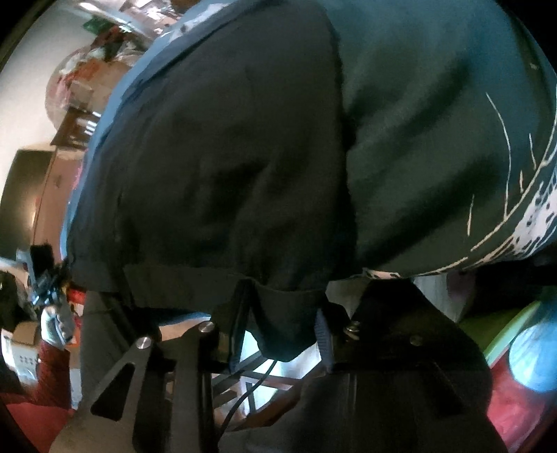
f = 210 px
| sensor-to-pixel <361, 226> distance | 96 mm. |
| Distance (pixel <361, 226>, pixel <355, 221>) | 5 mm. |
| depth of pixel <117, 166> | 197 mm. |
| pixel <337, 336> vs pixel <311, 224> farther | Pixel <311, 224>. |
